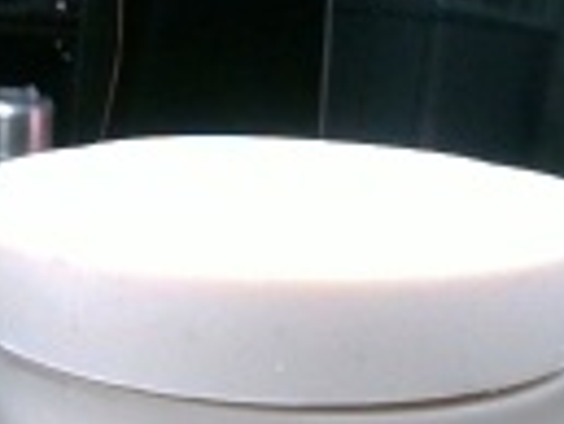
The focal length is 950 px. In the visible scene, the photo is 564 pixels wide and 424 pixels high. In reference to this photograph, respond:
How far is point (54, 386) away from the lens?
0.228 ft

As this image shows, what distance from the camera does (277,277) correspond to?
0.210ft

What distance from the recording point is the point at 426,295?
6.6 centimetres

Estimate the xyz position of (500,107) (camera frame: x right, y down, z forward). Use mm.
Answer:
(492, -240, 2259)

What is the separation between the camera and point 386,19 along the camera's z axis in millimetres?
1886

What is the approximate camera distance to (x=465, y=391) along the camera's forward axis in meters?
0.069

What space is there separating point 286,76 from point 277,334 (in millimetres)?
1277

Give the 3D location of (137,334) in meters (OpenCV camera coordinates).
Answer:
(-0.010, 0.009, 0.065)

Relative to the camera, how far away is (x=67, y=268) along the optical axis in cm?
6.7

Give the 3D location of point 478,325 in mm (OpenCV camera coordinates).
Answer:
(13, 8, 68)

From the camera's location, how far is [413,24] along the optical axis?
1.871 metres

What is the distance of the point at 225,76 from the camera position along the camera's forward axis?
1.336 meters

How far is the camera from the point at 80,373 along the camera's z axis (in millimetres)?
68

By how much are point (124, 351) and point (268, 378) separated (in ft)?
0.034
